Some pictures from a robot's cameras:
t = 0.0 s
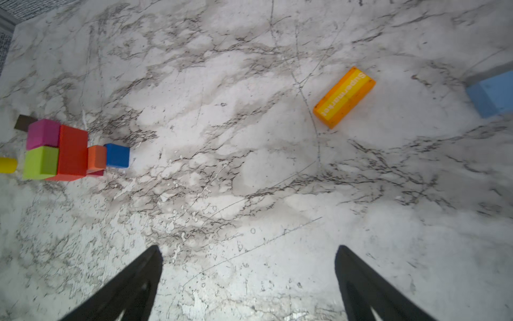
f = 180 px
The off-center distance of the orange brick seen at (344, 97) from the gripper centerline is 10.0 centimetres to the right.
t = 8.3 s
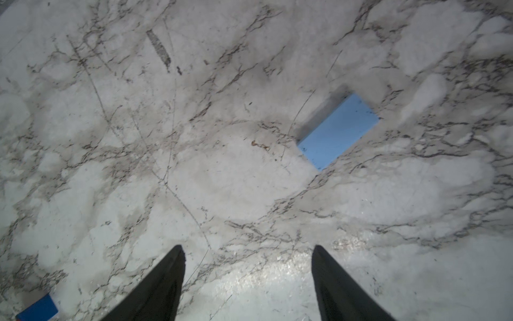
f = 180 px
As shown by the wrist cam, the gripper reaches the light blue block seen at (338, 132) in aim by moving up.
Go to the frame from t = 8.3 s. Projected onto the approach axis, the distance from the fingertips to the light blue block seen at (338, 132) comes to 7.7 centimetres.
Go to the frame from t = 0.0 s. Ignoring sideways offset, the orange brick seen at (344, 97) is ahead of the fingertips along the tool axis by 12.6 centimetres.
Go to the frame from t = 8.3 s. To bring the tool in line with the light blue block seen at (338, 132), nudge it right.
